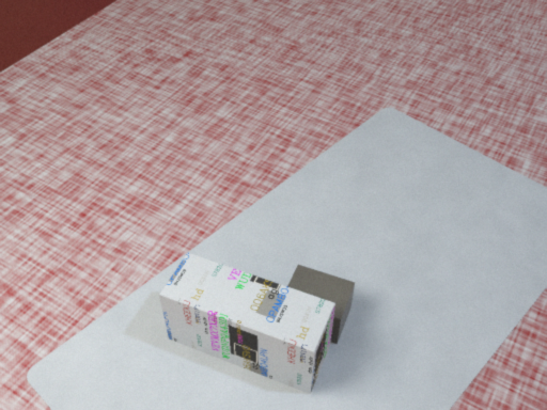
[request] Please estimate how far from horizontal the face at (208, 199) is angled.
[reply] around 0°
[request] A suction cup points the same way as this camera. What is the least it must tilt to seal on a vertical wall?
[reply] around 46°
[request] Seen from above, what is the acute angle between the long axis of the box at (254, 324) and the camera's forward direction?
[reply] around 67°
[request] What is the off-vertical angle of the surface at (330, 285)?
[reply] around 90°
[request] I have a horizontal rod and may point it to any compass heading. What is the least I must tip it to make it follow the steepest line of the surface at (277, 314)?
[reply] around 0°
